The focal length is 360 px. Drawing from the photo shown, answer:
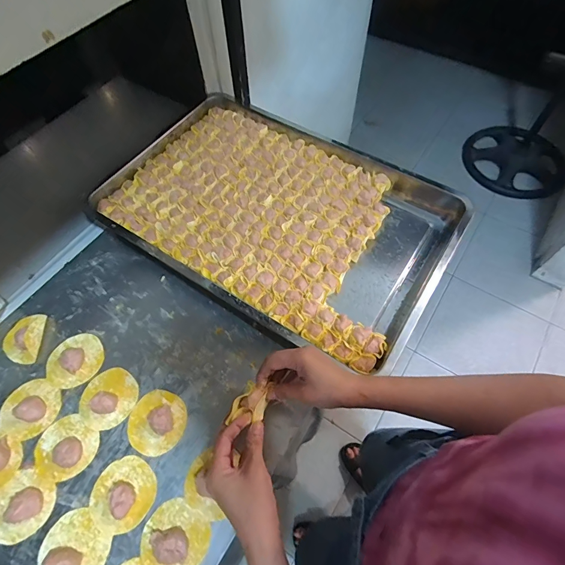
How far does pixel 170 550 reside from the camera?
40.3 centimetres

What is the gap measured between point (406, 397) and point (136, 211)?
0.52 meters

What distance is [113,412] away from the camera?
0.50 metres

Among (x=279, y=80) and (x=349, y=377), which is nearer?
(x=349, y=377)

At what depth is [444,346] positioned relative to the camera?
131.7cm

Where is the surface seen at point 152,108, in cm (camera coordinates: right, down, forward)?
(-31.8, -42.3, 86.6)

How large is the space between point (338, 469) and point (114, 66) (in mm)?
1303

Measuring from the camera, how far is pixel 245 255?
583mm

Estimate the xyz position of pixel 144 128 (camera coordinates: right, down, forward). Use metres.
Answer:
(-0.333, -0.372, 0.856)

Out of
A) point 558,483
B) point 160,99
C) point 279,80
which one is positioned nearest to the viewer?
point 558,483

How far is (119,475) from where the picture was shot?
45.7 centimetres

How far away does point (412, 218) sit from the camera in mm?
633

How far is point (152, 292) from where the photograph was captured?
0.59m

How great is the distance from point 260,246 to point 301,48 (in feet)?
3.21

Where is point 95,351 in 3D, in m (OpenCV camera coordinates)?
(-0.283, 0.105, 0.537)

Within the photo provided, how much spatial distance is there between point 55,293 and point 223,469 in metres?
0.42

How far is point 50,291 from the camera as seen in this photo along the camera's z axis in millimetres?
589

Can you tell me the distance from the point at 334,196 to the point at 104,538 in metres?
0.59

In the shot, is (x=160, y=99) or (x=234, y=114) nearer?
(x=234, y=114)

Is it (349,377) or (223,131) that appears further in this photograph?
(223,131)

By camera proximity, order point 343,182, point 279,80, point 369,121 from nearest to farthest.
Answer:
point 343,182 → point 279,80 → point 369,121

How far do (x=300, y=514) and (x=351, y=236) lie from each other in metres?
0.94

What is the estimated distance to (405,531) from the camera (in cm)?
26.9
